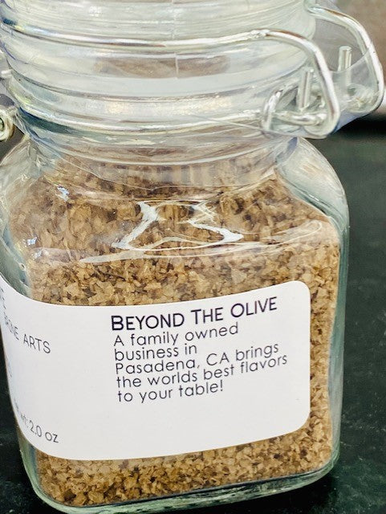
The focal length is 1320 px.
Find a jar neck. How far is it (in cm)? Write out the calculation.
Pixel: (165, 163)
Edges: (33, 161), (290, 153)
Size in the image = √((290 − 33)² + (161 − 153)²) = 257 px
Real size ≈ 4.1 cm
Distance = focal length × real size / size in the image = 1320 × 4.1 / 257 = 21.1 cm
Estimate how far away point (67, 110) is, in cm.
20.5
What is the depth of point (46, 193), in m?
0.21
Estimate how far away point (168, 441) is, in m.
0.22
